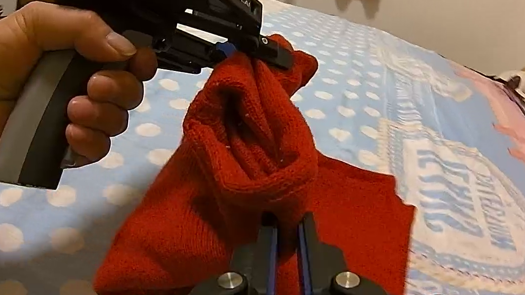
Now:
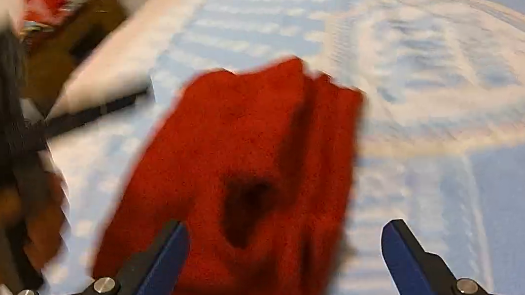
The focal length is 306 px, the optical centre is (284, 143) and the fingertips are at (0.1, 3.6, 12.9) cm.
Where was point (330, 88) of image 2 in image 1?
[396, 195]
